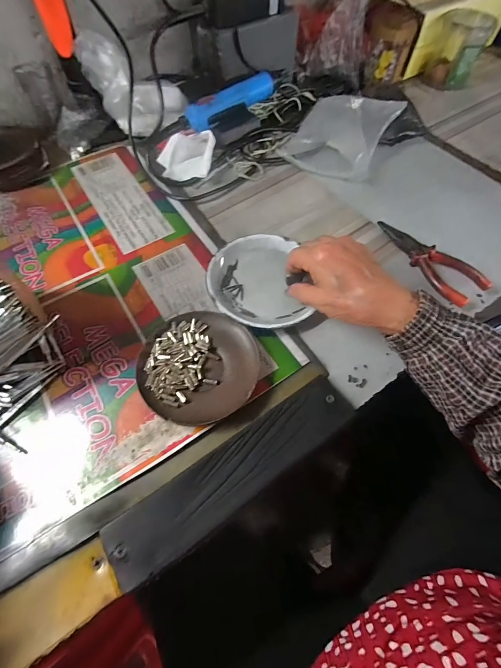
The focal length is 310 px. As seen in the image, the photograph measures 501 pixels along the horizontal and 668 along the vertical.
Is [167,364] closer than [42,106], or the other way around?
[167,364]

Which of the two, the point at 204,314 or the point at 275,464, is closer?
the point at 275,464

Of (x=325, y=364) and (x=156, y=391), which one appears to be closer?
(x=156, y=391)

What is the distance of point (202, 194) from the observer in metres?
0.450

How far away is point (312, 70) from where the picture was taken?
1.932 feet

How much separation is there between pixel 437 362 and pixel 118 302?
0.324 m

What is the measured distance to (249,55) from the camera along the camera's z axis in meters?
0.511

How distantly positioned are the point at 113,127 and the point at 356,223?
1.360 ft

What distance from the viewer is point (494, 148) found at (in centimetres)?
53.9

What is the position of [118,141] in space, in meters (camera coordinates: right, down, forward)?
(-0.210, -0.306, 0.494)

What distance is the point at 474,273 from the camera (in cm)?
36.1

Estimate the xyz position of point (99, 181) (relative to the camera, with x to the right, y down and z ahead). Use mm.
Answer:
(-219, -222, 451)

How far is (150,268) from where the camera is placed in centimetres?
37.6

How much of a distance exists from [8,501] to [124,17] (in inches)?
26.08

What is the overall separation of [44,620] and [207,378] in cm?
20.7

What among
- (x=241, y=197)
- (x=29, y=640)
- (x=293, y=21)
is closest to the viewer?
(x=29, y=640)

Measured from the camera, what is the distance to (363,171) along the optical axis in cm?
45.6

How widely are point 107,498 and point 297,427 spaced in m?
0.169

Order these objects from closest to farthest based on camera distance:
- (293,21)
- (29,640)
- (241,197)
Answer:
(29,640) < (241,197) < (293,21)

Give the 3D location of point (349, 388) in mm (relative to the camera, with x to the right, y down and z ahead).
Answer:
(99, 55, 309)

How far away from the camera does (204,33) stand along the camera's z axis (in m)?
0.516

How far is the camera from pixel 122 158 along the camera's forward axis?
479mm

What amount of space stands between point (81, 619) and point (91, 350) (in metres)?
0.217
